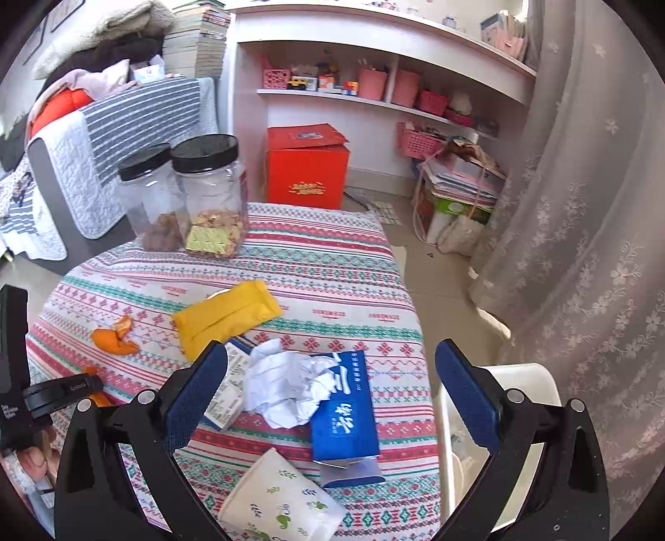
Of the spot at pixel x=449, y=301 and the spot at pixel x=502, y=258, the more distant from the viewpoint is the spot at pixel x=449, y=301.
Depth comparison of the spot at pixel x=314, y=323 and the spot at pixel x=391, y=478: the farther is the spot at pixel x=314, y=323.
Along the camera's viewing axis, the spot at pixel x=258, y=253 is 37.8 cm out.
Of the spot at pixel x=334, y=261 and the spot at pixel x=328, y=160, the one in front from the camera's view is the spot at pixel x=334, y=261.
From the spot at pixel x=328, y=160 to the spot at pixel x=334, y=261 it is 49.4 cm.
